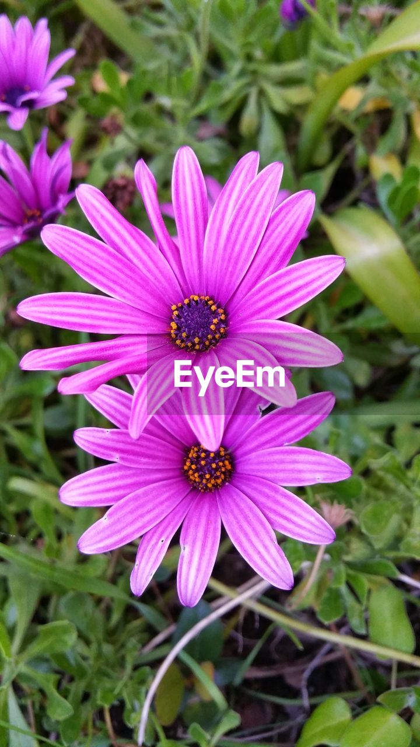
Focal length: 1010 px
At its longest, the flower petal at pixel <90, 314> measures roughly 2.8cm.
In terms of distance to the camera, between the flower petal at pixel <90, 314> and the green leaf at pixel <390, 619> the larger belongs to the green leaf.
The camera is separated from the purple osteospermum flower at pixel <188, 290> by 20.4cm.
